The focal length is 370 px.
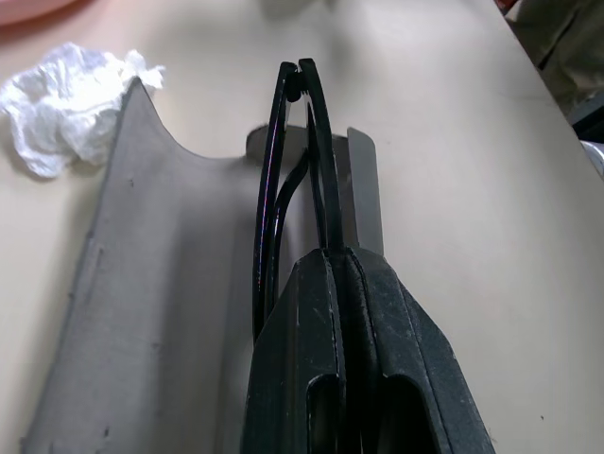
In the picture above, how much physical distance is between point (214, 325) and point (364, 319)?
92 millimetres

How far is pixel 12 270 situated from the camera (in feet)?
0.49

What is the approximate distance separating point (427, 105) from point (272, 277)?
0.523 feet

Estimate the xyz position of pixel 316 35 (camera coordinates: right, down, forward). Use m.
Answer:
(0.009, -0.122, 0.236)

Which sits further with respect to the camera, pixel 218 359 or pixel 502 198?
pixel 502 198

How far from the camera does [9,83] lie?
158 millimetres

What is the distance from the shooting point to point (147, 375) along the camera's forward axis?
127 millimetres

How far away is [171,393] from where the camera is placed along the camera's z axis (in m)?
0.13

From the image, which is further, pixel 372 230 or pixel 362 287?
pixel 372 230

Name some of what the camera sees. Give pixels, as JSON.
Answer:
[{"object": "glasses", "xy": [291, 161]}]

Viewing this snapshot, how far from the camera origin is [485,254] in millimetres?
182

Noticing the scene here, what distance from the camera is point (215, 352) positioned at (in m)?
0.14

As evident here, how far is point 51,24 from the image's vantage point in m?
0.21

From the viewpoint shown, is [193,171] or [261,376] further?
[193,171]

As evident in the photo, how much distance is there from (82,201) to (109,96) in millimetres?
49

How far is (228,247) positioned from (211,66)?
0.12 meters

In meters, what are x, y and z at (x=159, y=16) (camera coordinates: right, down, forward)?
(-0.087, -0.129, 0.226)

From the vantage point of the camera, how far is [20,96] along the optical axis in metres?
0.16
